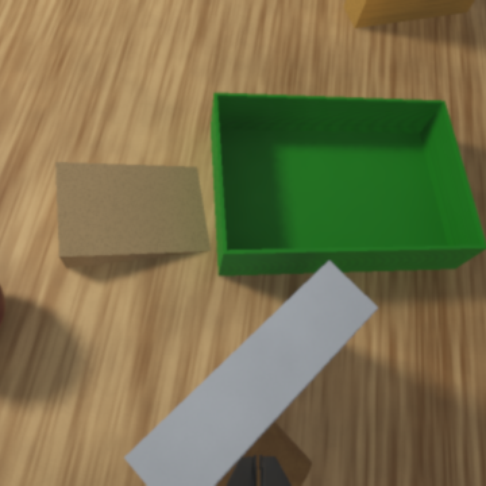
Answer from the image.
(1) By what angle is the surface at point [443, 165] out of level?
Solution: Approximately 90°.
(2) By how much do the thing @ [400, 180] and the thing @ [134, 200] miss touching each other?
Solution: Approximately 4 mm.
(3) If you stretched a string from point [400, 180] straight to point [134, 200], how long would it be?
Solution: Approximately 207 mm.
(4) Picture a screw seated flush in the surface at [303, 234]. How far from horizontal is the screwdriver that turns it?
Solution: Approximately 90°.
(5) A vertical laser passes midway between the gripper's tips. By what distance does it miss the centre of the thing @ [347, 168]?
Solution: Approximately 199 mm.
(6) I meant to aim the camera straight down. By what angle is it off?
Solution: Approximately 24°.
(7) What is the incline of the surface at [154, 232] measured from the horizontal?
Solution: Approximately 12°.
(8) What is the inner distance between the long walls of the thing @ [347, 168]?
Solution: Approximately 119 mm.
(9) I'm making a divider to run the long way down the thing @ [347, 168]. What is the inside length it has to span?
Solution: Approximately 174 mm.
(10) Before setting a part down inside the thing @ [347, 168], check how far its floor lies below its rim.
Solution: Approximately 39 mm.
